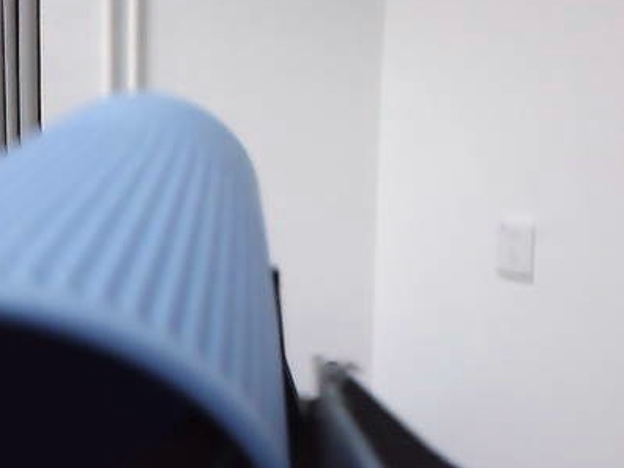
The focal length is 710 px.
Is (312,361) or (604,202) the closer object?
(604,202)

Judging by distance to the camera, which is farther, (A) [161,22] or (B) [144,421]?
(A) [161,22]

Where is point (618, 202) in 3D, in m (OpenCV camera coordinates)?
(0.399, -0.041, 0.937)

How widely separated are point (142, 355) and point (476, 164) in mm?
1118

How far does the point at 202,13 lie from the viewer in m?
1.26

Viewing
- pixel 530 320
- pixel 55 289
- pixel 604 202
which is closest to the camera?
pixel 55 289

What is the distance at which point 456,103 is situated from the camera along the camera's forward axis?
46.87 inches

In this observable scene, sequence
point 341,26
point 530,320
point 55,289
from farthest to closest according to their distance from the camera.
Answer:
point 341,26, point 530,320, point 55,289

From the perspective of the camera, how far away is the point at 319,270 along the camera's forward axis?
1.37 meters

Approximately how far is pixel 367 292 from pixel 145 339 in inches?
52.45

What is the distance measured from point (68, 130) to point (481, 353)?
1.10 meters

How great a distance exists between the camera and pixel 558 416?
3.388 ft

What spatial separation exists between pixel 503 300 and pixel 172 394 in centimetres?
102.0

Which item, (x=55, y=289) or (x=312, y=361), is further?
(x=312, y=361)

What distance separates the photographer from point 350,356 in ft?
4.61

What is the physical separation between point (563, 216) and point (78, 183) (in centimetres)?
98.4

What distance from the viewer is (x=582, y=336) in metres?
0.99

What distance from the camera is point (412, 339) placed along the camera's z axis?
4.308 feet

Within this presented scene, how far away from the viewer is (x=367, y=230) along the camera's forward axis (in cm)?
139.3

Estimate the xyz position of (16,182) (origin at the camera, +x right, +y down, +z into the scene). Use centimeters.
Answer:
(-4.5, -0.8, 10.8)

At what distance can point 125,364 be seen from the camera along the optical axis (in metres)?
0.16

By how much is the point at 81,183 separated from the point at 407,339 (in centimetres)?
125.3

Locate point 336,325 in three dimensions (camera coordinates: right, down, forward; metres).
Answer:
(0.048, 0.180, 1.392)
